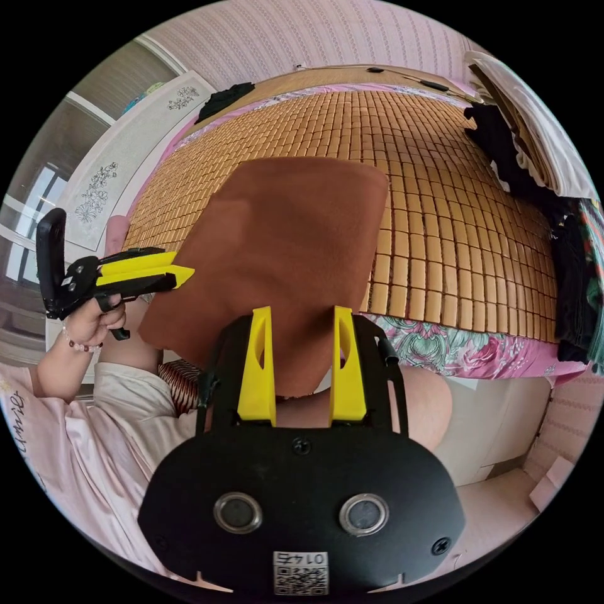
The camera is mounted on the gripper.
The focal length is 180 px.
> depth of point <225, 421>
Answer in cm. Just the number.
5
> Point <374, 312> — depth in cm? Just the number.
23
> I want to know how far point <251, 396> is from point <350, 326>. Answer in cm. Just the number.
6
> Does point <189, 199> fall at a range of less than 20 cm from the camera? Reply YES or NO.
NO
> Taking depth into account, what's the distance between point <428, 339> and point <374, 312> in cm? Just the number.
9
